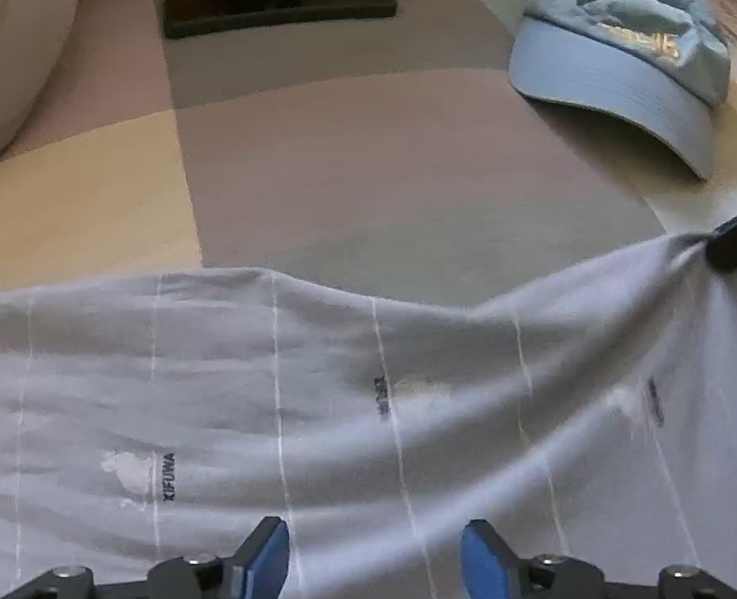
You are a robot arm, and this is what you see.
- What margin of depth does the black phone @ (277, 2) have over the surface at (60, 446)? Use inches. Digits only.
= 6.9
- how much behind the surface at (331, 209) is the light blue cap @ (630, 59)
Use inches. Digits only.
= 2.6
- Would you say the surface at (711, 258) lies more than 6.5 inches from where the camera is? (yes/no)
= Yes
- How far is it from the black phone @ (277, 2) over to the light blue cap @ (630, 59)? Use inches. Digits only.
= 9.2
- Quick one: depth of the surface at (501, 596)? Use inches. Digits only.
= 3.7
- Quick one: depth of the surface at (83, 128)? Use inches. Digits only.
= 11.7
